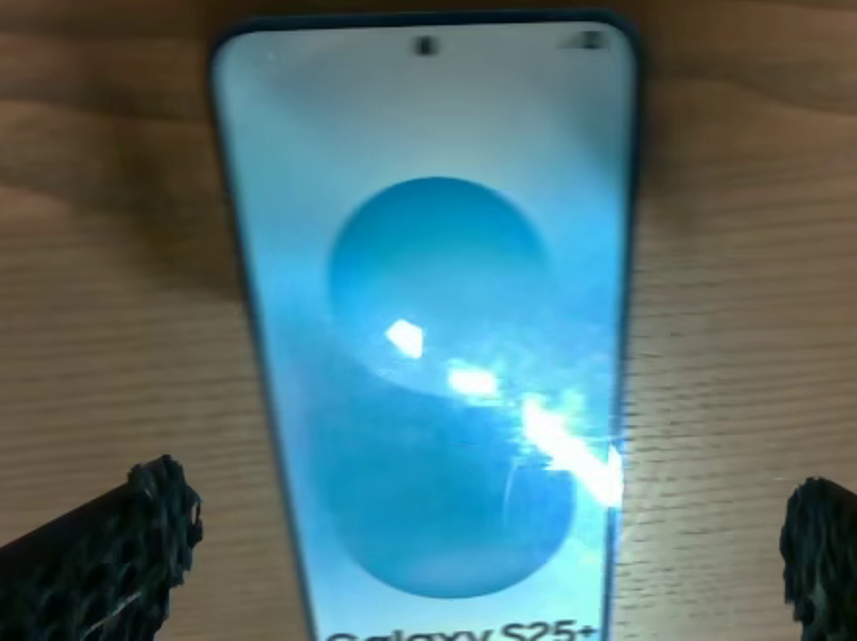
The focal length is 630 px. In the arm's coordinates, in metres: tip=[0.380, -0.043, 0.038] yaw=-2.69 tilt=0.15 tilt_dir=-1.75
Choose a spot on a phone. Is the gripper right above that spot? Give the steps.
Phone: at (426, 133)
Where the gripper would land: (468, 393)
Error right in the picture ≈ -0.008 m
Error up in the picture ≈ 0.053 m
Picture right, in the arm's axes = (cos(yaw), sin(yaw)) = (cos(-2.69), sin(-2.69)) = (-0.900, -0.436)
Picture up, in the arm's axes = (-sin(yaw), cos(yaw)) = (0.436, -0.900)
Move = error right × picture right + error up × picture up = -0.008 × (-0.900, -0.436) + 0.053 × (0.436, -0.900) = (0.030, -0.044) m
Goal = tip + move = (0.380, -0.043) + (0.030, -0.044) = (0.410, -0.087) m
Length of the move = √(0.030² + (-0.044)²) = 0.053 m
Lined up (within 0.02 m)? 0.053 ≥ 0.02, so no
